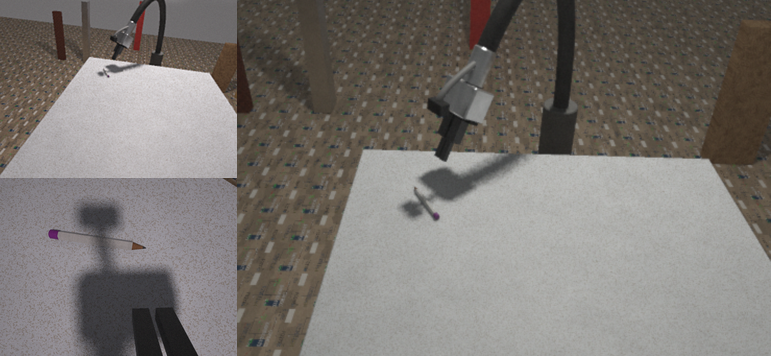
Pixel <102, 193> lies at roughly 18.5 cm from the camera.
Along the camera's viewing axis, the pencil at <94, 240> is 16.7 cm out.
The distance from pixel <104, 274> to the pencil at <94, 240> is 3.9 cm.
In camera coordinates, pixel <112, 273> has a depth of 17.1 cm.
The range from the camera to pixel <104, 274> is 17.1 cm.
